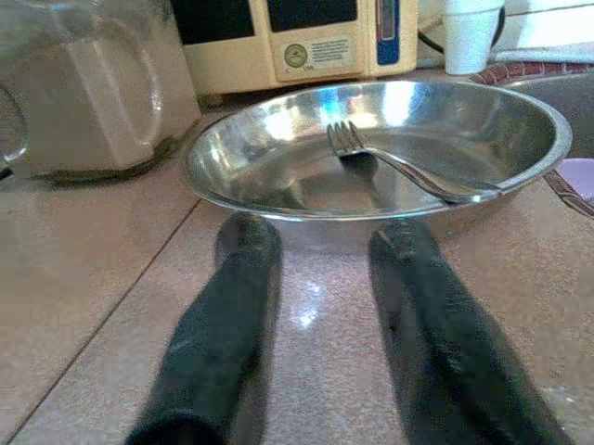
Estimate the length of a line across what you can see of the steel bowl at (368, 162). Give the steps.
Real span ≈ 16.6 cm
Endpoints: (196, 191), (570, 130)
Span in the image = √((570 - 196)² + (191 - 130)²) = 379 px
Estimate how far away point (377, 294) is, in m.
0.103
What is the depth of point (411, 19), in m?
0.301
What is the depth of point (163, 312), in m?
0.146
